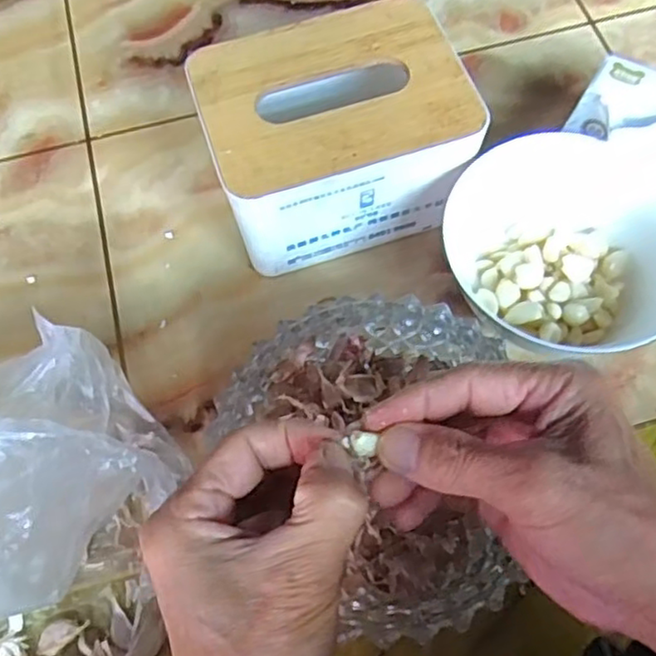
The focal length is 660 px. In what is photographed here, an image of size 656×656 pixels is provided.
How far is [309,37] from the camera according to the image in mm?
405

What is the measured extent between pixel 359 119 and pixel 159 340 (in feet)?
0.612

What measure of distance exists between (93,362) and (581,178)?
0.971 ft

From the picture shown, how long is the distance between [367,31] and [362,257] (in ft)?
0.460

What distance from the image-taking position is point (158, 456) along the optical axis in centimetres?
36.7

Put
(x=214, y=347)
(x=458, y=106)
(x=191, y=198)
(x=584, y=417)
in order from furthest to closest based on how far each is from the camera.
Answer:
(x=191, y=198) → (x=214, y=347) → (x=458, y=106) → (x=584, y=417)

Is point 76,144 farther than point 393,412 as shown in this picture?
Yes

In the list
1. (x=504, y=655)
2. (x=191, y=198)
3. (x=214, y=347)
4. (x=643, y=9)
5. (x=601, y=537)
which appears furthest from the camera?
(x=643, y=9)

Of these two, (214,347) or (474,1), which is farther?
(474,1)

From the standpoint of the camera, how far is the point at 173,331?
1.412 feet

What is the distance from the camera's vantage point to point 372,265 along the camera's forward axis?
445 millimetres

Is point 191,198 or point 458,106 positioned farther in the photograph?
point 191,198

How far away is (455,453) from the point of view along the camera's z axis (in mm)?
245

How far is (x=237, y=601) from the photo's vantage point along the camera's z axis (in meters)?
0.228

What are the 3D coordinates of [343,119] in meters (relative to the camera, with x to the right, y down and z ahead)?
(0.009, -0.119, 0.377)

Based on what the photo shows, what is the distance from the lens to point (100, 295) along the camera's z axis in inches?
17.40

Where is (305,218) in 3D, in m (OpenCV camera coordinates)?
(-0.014, -0.065, 0.391)

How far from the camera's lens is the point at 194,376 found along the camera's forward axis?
0.417 meters

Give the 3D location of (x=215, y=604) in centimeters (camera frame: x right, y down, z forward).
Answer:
(-3.9, 9.6, 22.8)

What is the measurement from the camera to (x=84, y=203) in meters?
0.475

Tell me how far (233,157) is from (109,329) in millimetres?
146

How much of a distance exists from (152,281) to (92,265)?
0.149 ft

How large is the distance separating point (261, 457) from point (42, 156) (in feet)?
1.145
